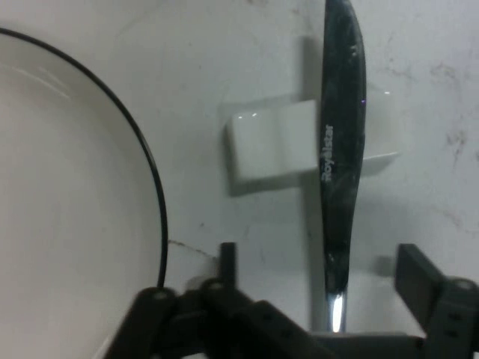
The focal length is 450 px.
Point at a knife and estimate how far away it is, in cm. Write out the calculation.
Pixel: (340, 171)
Edge pixels: (319, 165), (361, 166)
Span in pixels = √((361 - 319)² + (166 - 165)²) = 42 px
True span ≈ 1.7 cm
Distance from the camera = focal length × true span / span in pixels = 450 × 1.7 / 42 = 18.2 cm
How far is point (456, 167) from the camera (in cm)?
20.8
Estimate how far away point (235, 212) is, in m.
0.21
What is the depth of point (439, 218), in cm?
20.6
